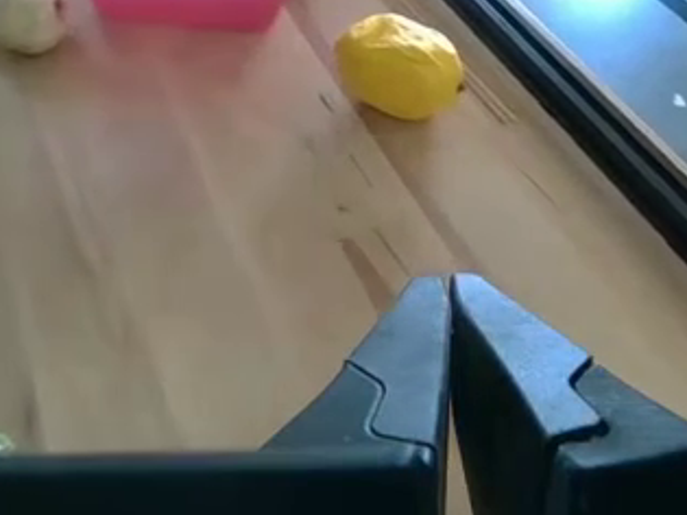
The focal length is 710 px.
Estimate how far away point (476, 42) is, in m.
0.427
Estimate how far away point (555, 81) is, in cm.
38.5
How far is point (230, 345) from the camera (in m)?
0.285
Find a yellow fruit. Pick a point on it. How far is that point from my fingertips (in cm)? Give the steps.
Where the fingertips would meet: at (459, 304), depth ≈ 10.9 cm
Yellow fruit: at (400, 60), depth ≈ 34.7 cm
Ahead = object depth − fingertip depth = 34.7 − 10.9 = 23.8 cm
Right of the fingertips ≈ -0.6 cm
Down from the fingertips ≈ -7.9 cm
Straight-line distance = √(ahead² + right² + down²) = √(23.8² + (-0.6)² + (-7.9)²) = 25.1 cm
